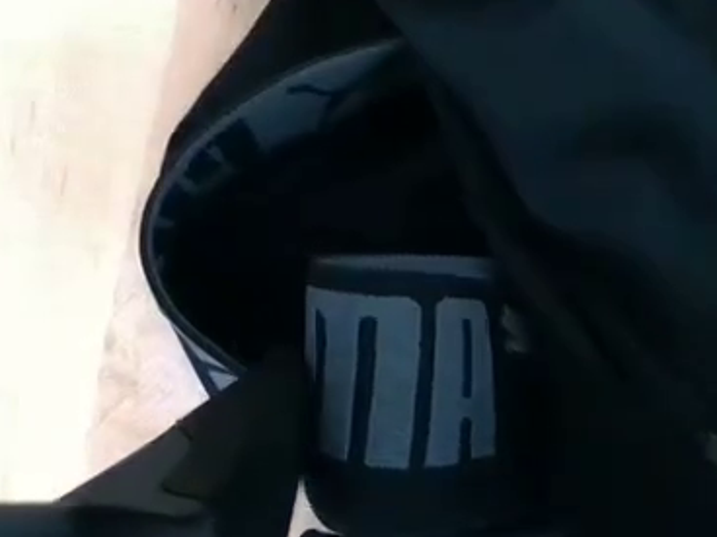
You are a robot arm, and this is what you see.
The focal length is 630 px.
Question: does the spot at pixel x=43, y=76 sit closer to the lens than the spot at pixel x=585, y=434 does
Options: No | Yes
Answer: No

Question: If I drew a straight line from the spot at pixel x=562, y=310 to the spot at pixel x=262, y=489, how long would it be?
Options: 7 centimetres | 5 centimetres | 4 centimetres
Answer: 5 centimetres

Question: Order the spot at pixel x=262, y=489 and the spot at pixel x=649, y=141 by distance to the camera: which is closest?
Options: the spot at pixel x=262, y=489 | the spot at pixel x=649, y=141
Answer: the spot at pixel x=262, y=489

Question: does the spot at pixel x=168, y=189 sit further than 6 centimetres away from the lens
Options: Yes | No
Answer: Yes

